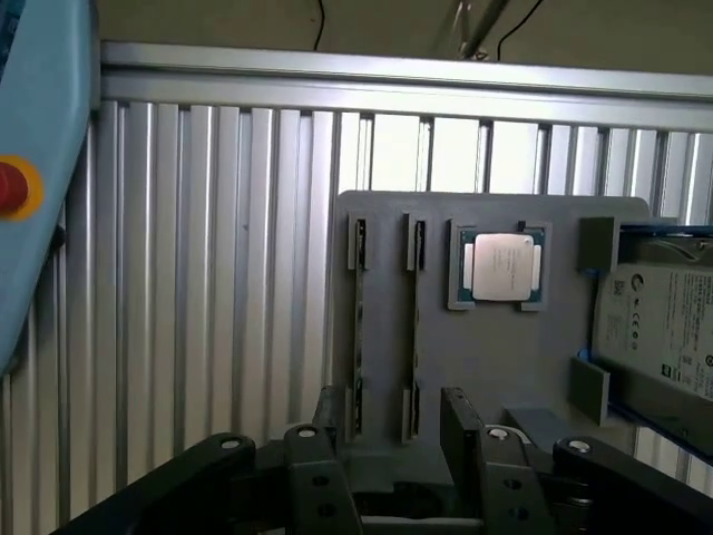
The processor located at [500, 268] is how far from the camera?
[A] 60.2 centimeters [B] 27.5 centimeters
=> B
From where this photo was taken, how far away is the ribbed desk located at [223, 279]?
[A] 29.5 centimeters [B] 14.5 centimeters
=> A
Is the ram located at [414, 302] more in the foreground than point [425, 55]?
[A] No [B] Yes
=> B
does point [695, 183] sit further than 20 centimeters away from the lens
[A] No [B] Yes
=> B
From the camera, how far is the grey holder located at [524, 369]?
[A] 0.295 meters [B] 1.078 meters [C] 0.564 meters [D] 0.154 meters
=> A
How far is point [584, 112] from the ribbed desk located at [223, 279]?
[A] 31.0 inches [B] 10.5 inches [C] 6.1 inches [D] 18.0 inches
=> B
